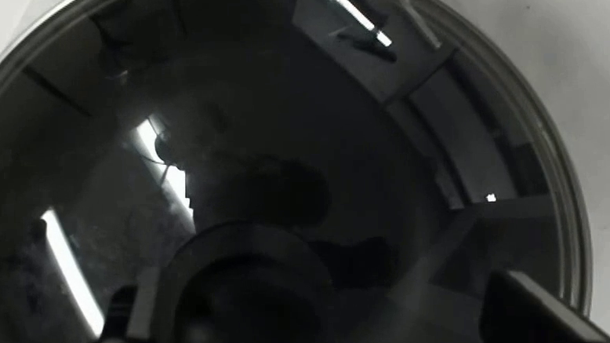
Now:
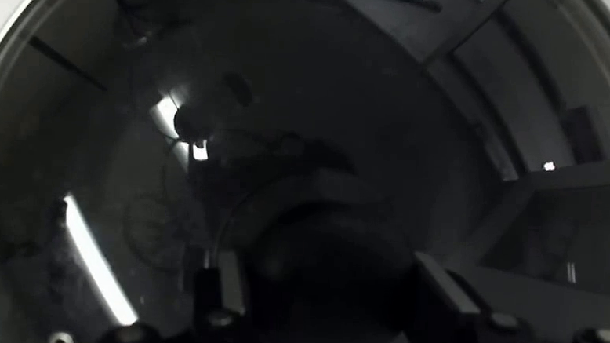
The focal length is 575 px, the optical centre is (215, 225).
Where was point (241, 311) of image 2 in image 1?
on the gripper
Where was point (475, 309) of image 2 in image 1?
on the gripper
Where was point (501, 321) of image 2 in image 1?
on the gripper
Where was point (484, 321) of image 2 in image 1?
on the gripper
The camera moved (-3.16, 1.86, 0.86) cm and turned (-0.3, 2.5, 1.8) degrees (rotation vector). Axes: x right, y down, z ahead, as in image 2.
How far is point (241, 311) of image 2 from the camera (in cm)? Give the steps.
In image 1: it moves with the camera, so can't triangulate
Depth ≈ 13.1 cm
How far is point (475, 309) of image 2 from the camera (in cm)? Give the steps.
In image 1: it moves with the camera, so can't triangulate
Depth ≈ 13.4 cm
